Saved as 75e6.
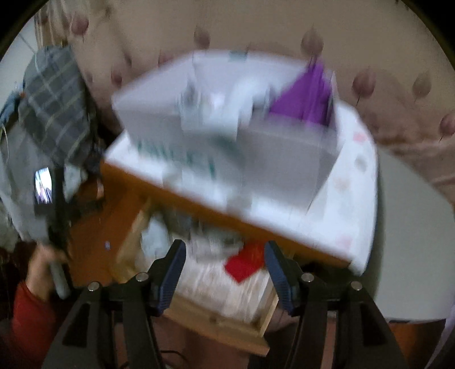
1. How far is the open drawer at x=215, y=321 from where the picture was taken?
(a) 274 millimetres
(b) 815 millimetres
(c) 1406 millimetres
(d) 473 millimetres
(a)
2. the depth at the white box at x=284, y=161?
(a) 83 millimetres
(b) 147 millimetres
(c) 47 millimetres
(b)
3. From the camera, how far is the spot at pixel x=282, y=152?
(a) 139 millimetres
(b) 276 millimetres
(a)
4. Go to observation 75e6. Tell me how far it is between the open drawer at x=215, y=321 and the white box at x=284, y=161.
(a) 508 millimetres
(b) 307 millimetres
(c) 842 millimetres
(b)
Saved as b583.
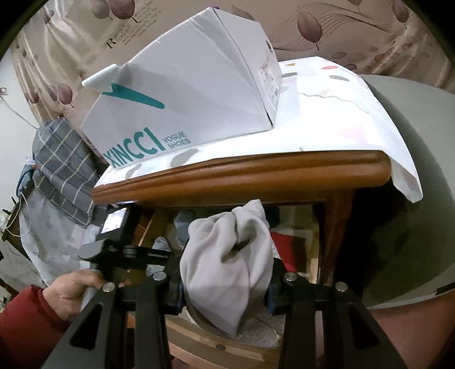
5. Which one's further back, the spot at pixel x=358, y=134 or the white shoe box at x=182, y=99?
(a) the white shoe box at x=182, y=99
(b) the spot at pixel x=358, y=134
(a)
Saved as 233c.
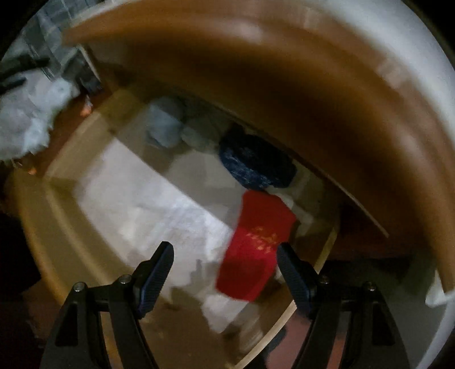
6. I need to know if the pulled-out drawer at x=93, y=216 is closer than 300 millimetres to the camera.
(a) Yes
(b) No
(a)
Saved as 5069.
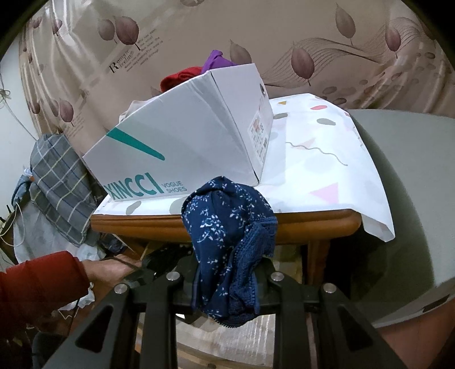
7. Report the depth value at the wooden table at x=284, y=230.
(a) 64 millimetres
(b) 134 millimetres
(b)
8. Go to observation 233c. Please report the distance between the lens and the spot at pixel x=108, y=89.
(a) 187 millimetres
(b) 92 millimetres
(a)
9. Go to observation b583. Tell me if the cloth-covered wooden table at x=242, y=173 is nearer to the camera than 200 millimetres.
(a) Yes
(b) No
(a)
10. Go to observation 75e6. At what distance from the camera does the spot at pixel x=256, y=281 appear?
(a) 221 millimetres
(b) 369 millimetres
(b)
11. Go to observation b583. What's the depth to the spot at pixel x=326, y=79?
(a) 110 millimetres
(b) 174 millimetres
(b)
